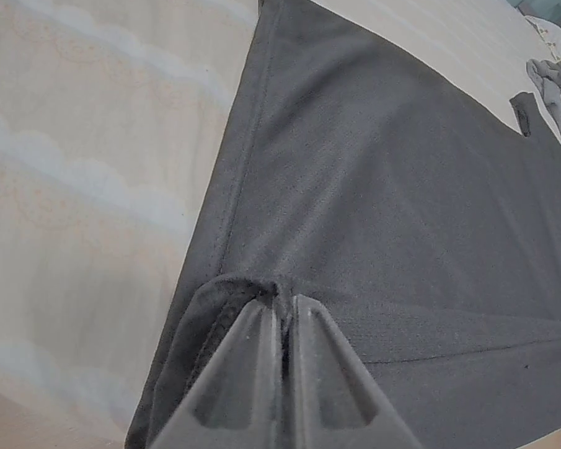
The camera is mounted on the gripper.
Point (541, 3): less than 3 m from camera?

Yes

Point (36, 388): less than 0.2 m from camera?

Yes

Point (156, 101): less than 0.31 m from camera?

Yes

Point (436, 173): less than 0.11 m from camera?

No

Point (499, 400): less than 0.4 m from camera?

Yes

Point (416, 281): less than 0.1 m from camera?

No

